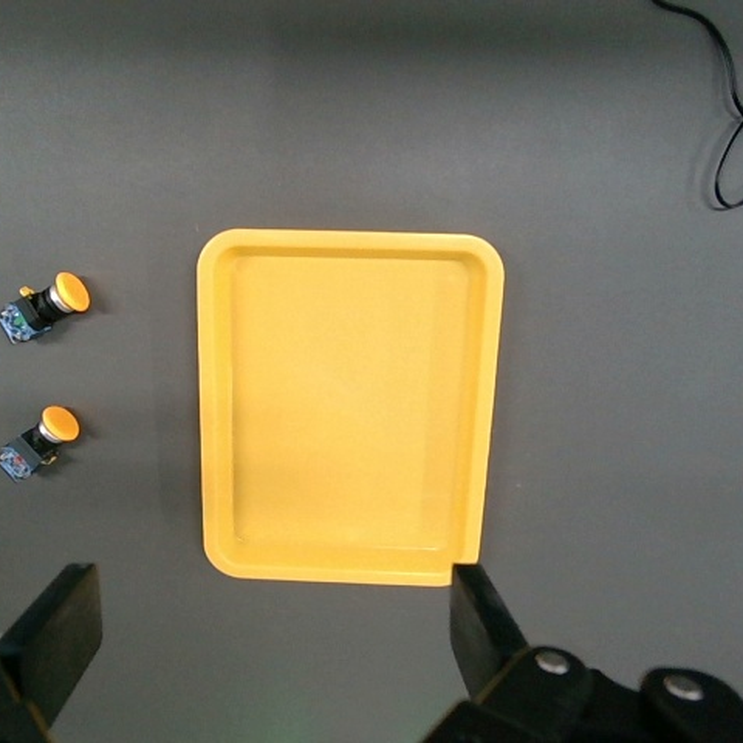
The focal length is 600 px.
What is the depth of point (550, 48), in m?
0.499
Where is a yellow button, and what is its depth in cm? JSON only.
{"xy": [73, 293], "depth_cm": 54.3}
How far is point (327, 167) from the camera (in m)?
0.529
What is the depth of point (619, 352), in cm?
55.1
